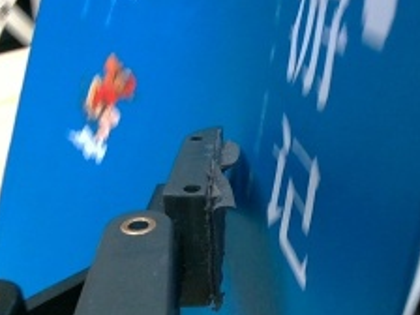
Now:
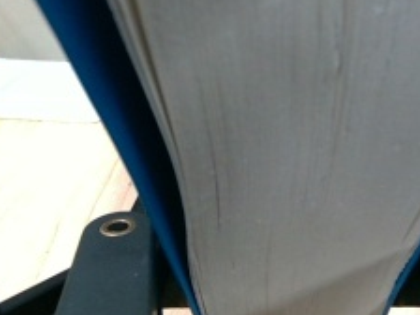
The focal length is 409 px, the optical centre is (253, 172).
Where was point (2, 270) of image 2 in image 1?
hidden
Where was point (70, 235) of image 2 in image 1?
hidden
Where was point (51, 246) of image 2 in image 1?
hidden
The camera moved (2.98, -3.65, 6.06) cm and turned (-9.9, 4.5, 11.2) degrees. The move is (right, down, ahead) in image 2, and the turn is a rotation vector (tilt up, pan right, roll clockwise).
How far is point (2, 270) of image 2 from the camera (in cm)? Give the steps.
Same point in image 1: hidden, so can't triangulate
Depth by eye: about 20.7 cm
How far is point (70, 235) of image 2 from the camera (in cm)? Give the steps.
Same point in image 1: hidden, so can't triangulate
Depth by eye: about 22.4 cm
